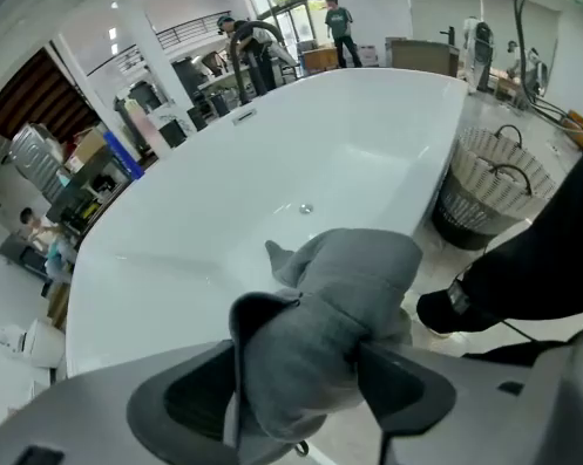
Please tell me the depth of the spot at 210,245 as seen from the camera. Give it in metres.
0.710 m
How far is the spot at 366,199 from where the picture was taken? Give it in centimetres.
82.1 cm
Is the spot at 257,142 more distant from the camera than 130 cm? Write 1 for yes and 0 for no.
0
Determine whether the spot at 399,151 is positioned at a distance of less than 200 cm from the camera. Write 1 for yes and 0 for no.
1
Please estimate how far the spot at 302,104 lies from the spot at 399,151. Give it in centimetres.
58.4 cm
